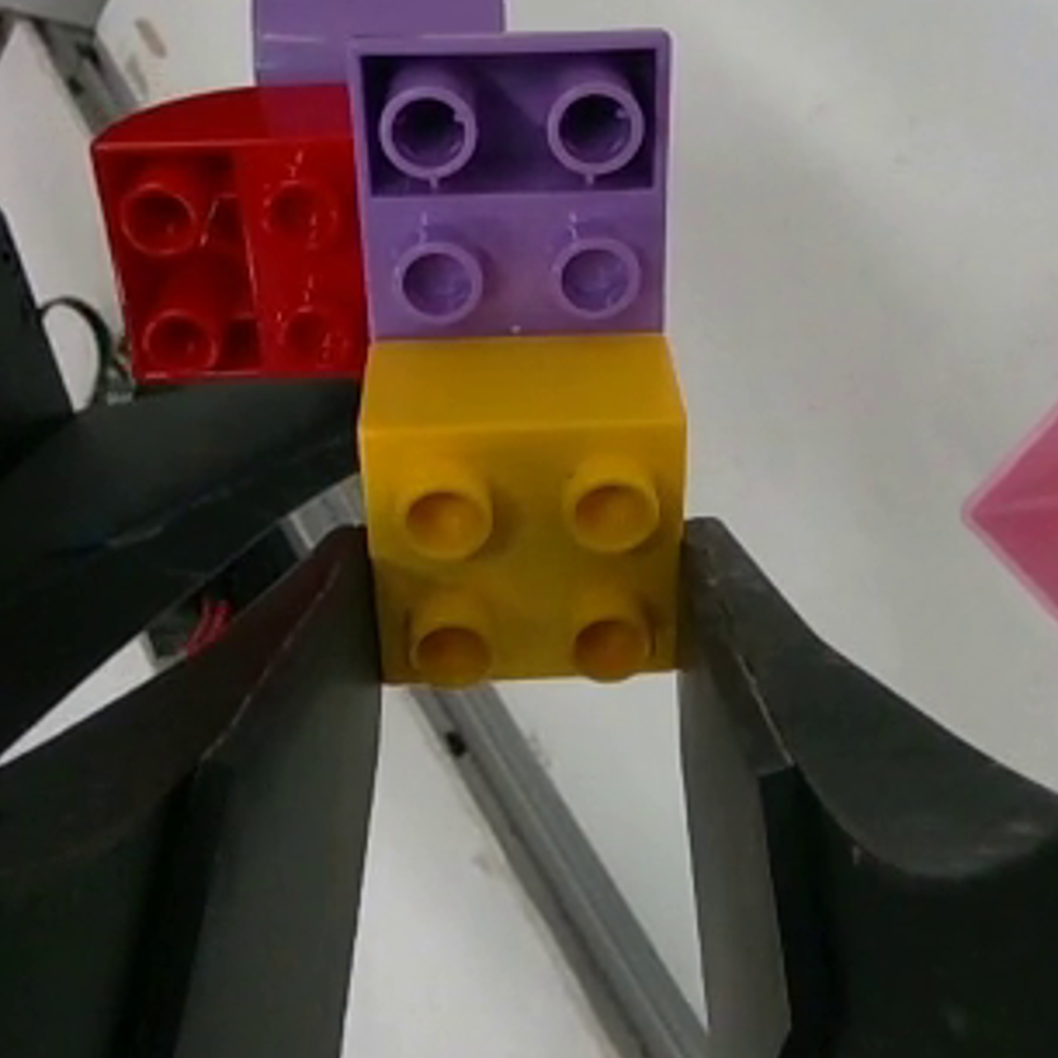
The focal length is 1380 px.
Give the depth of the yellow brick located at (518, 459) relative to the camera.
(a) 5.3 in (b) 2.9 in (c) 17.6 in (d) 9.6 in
a

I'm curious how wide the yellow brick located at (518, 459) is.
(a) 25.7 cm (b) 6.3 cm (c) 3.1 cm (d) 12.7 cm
c

